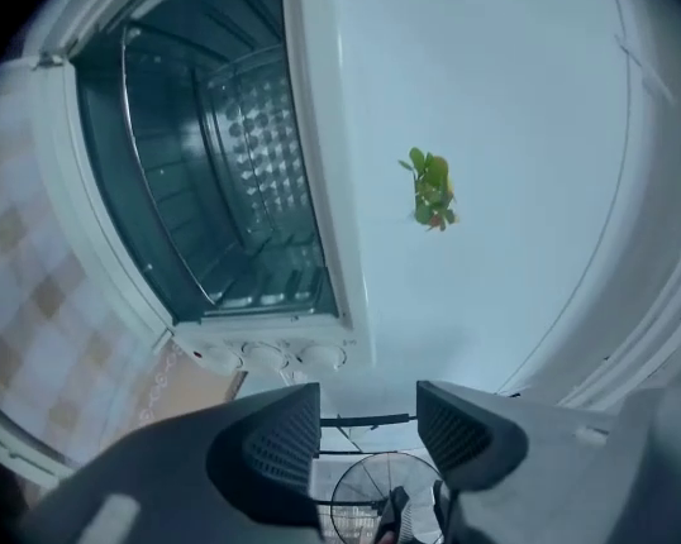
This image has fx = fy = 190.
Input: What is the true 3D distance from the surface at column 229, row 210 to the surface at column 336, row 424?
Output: ~81.4 cm
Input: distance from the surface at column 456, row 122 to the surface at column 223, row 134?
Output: Estimated: 37.0 cm.
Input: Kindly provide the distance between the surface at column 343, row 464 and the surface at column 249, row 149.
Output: Looks like 221.2 cm.
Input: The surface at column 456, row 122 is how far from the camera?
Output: About 20.8 cm from the camera.
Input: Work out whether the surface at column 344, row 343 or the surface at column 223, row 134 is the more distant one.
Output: The surface at column 223, row 134, by depth.
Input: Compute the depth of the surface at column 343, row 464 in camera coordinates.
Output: Somewhere near 126.1 cm.
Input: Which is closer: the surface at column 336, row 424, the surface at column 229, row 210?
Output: The surface at column 229, row 210.
